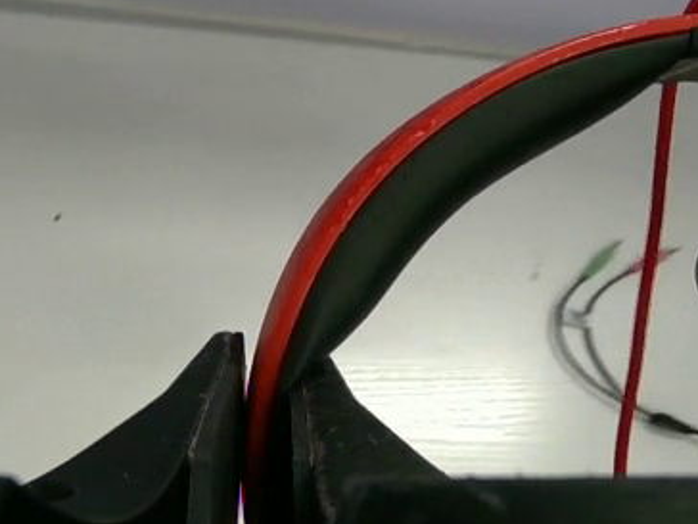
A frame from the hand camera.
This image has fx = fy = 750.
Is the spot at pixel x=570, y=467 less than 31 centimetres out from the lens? No
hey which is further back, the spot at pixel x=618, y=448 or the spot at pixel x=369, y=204 spot at pixel x=618, y=448
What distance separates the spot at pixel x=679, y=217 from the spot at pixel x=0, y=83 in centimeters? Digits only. 53.1
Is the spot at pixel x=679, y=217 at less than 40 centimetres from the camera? No
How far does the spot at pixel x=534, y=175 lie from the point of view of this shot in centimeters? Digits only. 60.1
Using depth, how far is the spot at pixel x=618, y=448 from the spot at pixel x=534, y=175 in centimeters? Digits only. 21.3
